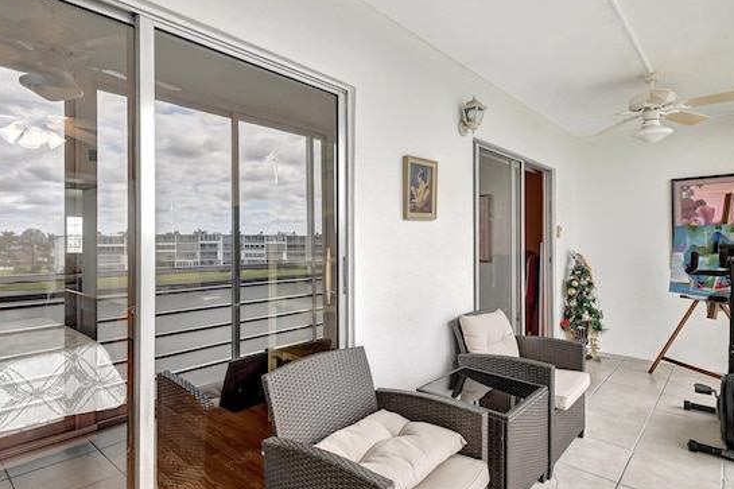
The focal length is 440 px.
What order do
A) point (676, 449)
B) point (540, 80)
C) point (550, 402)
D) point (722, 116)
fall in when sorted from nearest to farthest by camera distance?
point (550, 402)
point (676, 449)
point (540, 80)
point (722, 116)

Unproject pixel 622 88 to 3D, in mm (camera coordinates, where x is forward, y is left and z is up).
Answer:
(3837, -2286, 1397)

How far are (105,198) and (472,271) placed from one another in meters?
2.68

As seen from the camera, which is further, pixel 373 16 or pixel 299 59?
pixel 373 16

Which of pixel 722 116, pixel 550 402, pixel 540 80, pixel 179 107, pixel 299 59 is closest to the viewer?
pixel 179 107

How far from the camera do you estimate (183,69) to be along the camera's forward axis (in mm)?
1780

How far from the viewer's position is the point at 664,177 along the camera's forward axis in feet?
16.4

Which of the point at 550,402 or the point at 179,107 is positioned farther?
the point at 550,402

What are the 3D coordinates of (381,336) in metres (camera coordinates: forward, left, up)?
(2.68, -0.09, -0.55)

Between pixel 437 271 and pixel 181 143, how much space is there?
1965 mm

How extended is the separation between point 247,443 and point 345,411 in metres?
0.52

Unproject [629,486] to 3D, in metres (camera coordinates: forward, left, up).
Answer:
(2.58, -1.53, -1.40)

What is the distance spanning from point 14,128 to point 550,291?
496 cm

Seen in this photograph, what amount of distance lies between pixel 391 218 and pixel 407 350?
34.1 inches

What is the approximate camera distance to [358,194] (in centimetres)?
250

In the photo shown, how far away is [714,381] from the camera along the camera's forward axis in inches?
174

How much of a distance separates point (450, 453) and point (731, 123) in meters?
4.93

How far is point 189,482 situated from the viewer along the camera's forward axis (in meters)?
1.93

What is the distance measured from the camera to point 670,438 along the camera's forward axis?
318cm

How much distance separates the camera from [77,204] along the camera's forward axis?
155 cm

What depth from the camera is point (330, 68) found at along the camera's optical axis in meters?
2.32

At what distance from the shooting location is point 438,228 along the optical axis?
3183 mm

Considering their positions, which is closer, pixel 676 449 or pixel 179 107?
pixel 179 107
